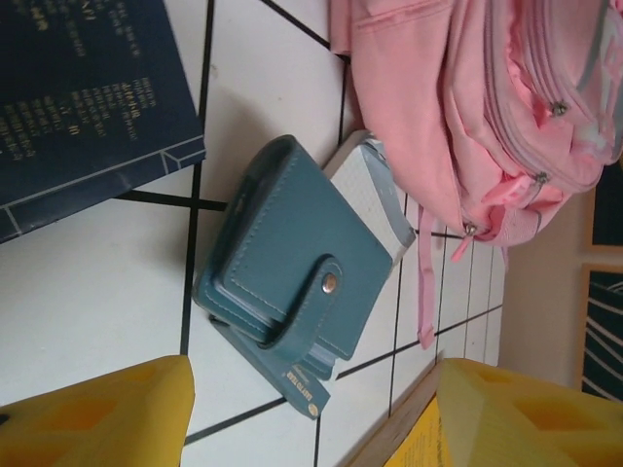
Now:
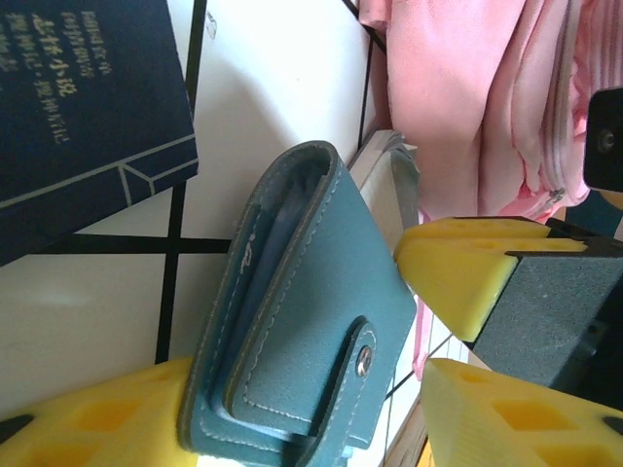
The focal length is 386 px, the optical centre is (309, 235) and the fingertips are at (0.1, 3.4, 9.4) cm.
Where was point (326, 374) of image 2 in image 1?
[297, 286]
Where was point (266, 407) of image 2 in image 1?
[248, 290]
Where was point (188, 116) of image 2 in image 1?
[198, 125]
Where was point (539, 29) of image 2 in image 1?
[464, 44]
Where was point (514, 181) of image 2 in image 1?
[481, 166]
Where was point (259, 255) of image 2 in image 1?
[247, 205]
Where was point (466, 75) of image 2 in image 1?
[413, 83]
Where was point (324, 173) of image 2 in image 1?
[287, 154]
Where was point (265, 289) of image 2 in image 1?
[246, 221]
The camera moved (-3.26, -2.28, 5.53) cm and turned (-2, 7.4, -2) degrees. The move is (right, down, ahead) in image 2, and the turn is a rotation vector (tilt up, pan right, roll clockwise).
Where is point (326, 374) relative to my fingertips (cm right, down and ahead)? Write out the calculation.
In image 1: (297, 286)
Lens distortion: small
Without the rotation = (297, 286) rotated by (2, -7.4, 2) degrees = (245, 272)
Disparity in y = 272 - 374 = -102 px
Pixels from centre = 272 - 235 = 37 px
Depth = (focal length * move down - pixels from centre * move ahead) / disparity = (386 * (-2.28) - 37 * 5.53) / (-102) = (-880.08 - 204.61) / (-102) = -1084.69 / (-102) = 10.6 cm
Right of the camera = (x - centre x) * depth / focal length = (326 - 309) * 10.6 / 386 = 0.5 cm
Down from the camera = (y - centre y) * depth / focal length = (374 - 235) * 10.6 / 386 = 3.8 cm
Offset = (right, down, depth) - fingertips = (0.5, 3.8, 10.6) - (0.1, 3.4, 9.4) = (0.4, 0.4, 1.2) cm
Is that point where the fingertips would close? maybe
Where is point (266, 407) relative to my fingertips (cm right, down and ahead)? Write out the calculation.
In image 1: (248, 290)
Lens distortion: small
Without the rotation = (248, 290) rotated by (2, -7.4, 2) degrees = (194, 275)
Disparity in y = 275 - 407 = -132 px
Pixels from centre = 275 - 235 = 40 px
Depth = (focal length * move down - pixels from centre * move ahead) / disparity = (386 * (-2.28) - 40 * 5.53) / (-132) = (-880.08 - 221.2) / (-132) = -1101.28 / (-132) = 8.3 cm
Right of the camera = (x - centre x) * depth / focal length = (266 - 309) * 8.3 / 386 = -0.9 cm
Down from the camera = (y - centre y) * depth / focal length = (407 - 235) * 8.3 / 386 = 3.7 cm
Offset = (right, down, depth) - fingertips = (-0.9, 3.7, 8.3) - (0.1, 3.4, 9.4) = (-1.0, 0.3, -1.1) cm
Is that point where the fingertips would close? yes
